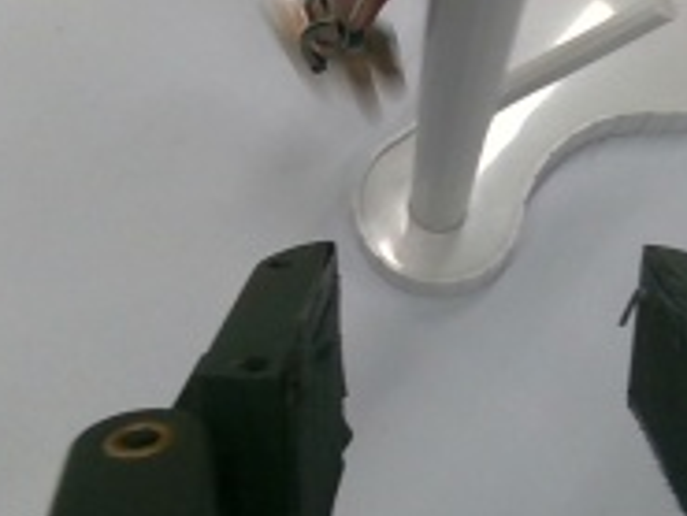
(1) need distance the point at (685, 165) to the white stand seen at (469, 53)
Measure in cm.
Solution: Roughly 15.3 centimeters.
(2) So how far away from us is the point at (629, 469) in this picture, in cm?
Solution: Roughly 26.0 centimeters.
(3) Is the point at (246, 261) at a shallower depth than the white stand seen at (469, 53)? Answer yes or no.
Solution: No.
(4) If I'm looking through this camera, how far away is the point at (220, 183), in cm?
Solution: Roughly 29.6 centimeters.
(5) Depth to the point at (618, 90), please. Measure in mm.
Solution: Roughly 288 millimeters.
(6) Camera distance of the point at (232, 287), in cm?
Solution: Roughly 28.4 centimeters.
